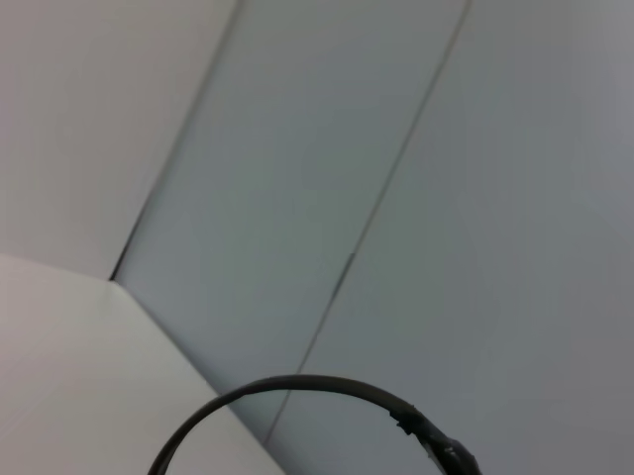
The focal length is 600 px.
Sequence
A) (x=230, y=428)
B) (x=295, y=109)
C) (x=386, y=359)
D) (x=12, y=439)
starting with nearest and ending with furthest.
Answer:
1. (x=12, y=439)
2. (x=386, y=359)
3. (x=230, y=428)
4. (x=295, y=109)

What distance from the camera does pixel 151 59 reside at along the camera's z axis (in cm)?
77.1

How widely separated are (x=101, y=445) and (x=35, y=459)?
0.192ft

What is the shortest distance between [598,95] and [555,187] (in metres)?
0.073

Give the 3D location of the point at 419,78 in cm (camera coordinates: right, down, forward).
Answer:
(9.1, -15.3, 57.5)

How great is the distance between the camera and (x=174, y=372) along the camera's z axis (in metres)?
0.646

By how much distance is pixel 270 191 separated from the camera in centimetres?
68.1

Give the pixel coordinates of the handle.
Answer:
[298, 382]

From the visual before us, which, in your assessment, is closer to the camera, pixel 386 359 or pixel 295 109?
pixel 386 359

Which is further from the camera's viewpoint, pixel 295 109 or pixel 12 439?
pixel 295 109

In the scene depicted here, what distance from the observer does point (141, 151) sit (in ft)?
2.656

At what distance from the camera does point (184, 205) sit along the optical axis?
791mm

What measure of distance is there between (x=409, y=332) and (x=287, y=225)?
0.204m

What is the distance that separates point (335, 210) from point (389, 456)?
0.240 metres

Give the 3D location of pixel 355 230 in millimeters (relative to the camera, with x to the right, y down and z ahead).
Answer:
(31, -9, 581)

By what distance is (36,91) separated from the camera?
2.309 ft

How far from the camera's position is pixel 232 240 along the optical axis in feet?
2.314

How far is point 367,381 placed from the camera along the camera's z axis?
52.3 cm
